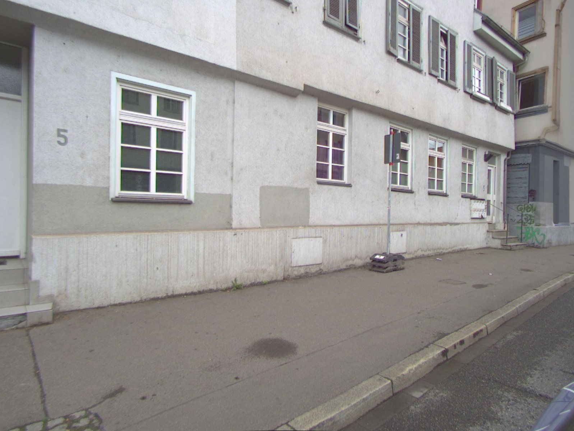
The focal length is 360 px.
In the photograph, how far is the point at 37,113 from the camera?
14.2 ft

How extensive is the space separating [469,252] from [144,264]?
9431 millimetres

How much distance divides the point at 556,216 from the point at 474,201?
164 inches

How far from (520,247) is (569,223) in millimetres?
3686

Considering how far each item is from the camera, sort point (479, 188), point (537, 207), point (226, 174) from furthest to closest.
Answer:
point (537, 207), point (479, 188), point (226, 174)

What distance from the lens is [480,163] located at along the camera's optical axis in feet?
40.2

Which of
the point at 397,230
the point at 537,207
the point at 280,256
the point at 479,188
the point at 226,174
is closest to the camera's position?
the point at 226,174

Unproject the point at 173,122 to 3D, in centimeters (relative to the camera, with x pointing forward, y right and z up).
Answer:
(546, -174, 137)

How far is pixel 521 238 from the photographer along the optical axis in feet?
45.7

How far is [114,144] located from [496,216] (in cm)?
1347

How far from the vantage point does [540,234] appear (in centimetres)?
1339

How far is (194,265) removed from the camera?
17.9ft

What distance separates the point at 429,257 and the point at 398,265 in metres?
2.27

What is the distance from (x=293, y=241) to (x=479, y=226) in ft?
27.3

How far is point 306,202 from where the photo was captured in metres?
7.08

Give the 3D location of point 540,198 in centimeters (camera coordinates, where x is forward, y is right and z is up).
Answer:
(1338, 955, 63)

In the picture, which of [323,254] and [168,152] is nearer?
[168,152]

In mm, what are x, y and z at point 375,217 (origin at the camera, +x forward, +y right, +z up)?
(8558, 2120, -36)

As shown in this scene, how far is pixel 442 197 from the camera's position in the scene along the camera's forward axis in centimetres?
1063

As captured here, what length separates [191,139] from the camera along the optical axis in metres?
5.61

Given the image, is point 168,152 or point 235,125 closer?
point 168,152

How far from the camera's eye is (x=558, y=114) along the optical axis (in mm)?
13349

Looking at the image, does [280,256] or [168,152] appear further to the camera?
[280,256]
